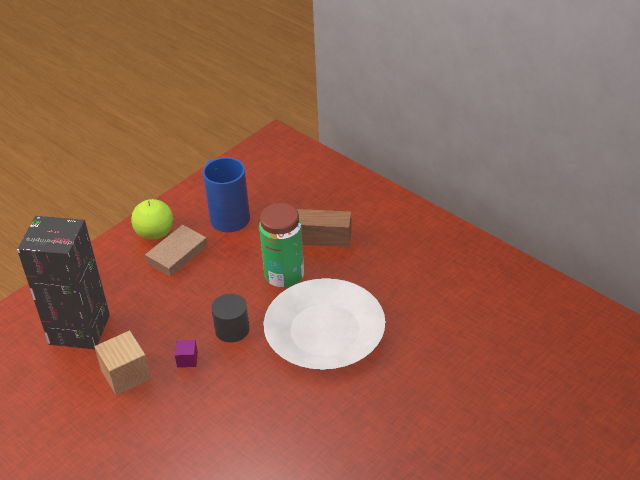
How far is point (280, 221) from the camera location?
1513 mm

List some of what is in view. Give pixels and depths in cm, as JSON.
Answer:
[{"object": "cube", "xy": [123, 362], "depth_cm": 142.1}, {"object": "mug", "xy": [226, 196], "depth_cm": 163.6}]

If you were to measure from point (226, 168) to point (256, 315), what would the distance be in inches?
10.73

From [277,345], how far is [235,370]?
0.071 metres

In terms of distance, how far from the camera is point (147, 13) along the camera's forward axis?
3.890 m

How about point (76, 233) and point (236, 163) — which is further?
point (236, 163)

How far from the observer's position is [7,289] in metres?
2.835

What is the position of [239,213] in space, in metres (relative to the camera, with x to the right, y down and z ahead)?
(-0.133, -0.044, 1.670)

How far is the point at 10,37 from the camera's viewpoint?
3799mm

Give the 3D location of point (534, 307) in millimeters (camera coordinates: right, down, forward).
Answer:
(326, 103, 1543)

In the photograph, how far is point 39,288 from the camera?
143.6 centimetres

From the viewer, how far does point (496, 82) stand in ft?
5.415

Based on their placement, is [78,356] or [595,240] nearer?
[78,356]

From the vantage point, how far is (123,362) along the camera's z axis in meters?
1.421

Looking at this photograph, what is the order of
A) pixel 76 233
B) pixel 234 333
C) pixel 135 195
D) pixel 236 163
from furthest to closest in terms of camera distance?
pixel 135 195
pixel 236 163
pixel 234 333
pixel 76 233

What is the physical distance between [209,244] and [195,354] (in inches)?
9.89

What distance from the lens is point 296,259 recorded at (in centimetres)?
155.6

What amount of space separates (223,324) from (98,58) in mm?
2414
